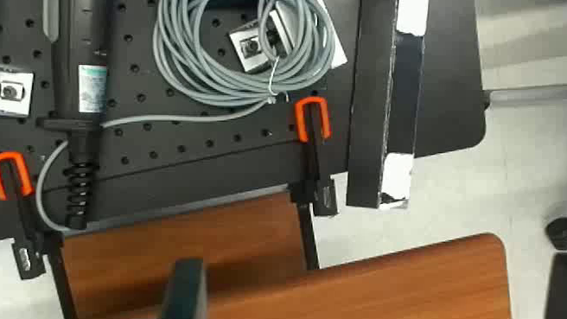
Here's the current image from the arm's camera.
> Report the depth value at the black perforated platform at pixel (204, 156).
56.1 centimetres
> Work out how far the black perforated platform at pixel (204, 156) is from the black bar at pixel (389, 52).
18.6 centimetres
> How far into the scene is the black bar at pixel (389, 52), counting from the camera?
56.3 centimetres
> Can you estimate how far pixel (23, 172) is from pixel (48, 84)?
7.7 centimetres
> What's the z-distance of pixel (394, 122) from the camera?
57.1 centimetres
> Is pixel (23, 172) farther from the camera than pixel (544, 60), or is it the other way around?
pixel (544, 60)
> In three-dimensional space, how far apart are pixel (157, 97) and pixel (394, 122)?
20.9 centimetres
